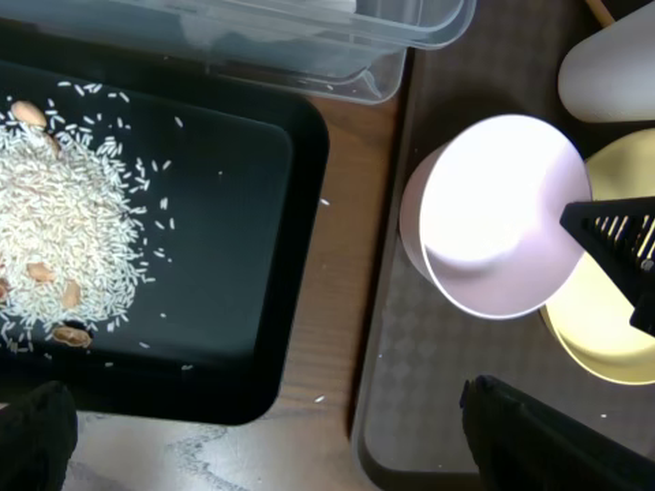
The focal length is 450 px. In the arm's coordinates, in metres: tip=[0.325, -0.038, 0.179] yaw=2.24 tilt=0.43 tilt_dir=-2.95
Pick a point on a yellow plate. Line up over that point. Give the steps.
Yellow plate: pixel (646, 165)
Spot straight below the gripper: (202, 277)
Error right in the image ≈ 0.321 m
Error up in the image ≈ 0.077 m
Image right, in the arm's axes = (cos(yaw), sin(yaw)) = (cos(2.24), sin(2.24)) = (-0.620, 0.784)
Image up, in the arm's axes = (-sin(yaw), cos(yaw)) = (-0.784, -0.620)
Move = error right × image right + error up × image up = 0.321 × (-0.620, 0.784) + 0.077 × (-0.784, -0.620) = (-0.259, 0.204) m
Goal = tip + move = (0.325, -0.038) + (-0.259, 0.204) = (0.066, 0.166) m
Length of the move = √((-0.259)² + 0.204²) = 0.330 m
Lined up before moving (within 0.02 m)? 0.330 ≥ 0.02, so no
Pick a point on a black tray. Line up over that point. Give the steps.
Black tray: pixel (249, 147)
Spot straight below the gripper: (202, 277)
Error right in the image ≈ 0.028 m
Error up in the image ≈ 0.081 m
Image right, in the arm's axes = (cos(yaw), sin(yaw)) = (cos(2.24), sin(2.24)) = (-0.620, 0.784)
Image up, in the arm's axes = (-sin(yaw), cos(yaw)) = (-0.784, -0.620)
Move = error right × image right + error up × image up = 0.028 × (-0.620, 0.784) + 0.081 × (-0.784, -0.620) = (-0.081, -0.028) m
Goal = tip + move = (0.325, -0.038) + (-0.081, -0.028) = (0.244, -0.066) m
Length of the move = √((-0.081)² + (-0.028)²) = 0.086 m
Lined up before moving (within 0.02 m)? 0.086 ≥ 0.02, so no
